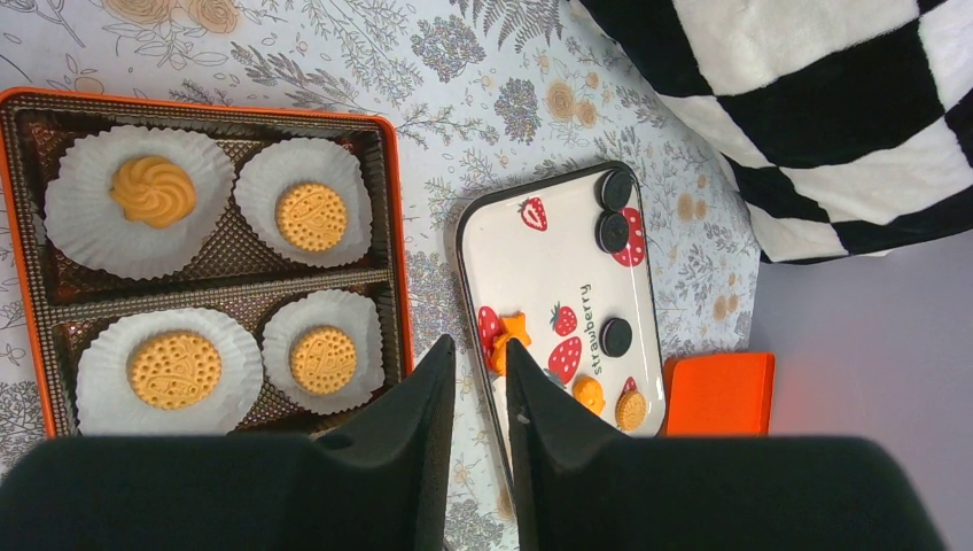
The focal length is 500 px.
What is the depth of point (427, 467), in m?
0.086
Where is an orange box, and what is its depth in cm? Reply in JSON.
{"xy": [717, 385], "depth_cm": 73.9}
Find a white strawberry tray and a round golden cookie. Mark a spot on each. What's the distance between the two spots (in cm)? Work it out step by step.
White strawberry tray: pixel (538, 272), depth: about 50.2 cm
Round golden cookie: pixel (173, 364), depth: about 29.8 cm
Difference in the image plane: about 24.9 cm
Depth difference = 50.2 - 29.8 = 20.4 cm
Distance = sqrt(difference in the image plane^2 + depth difference^2) = sqrt(24.9^2 + 20.4^2) = 32.2 cm
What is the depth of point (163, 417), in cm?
29.8
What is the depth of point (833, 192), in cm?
57.9
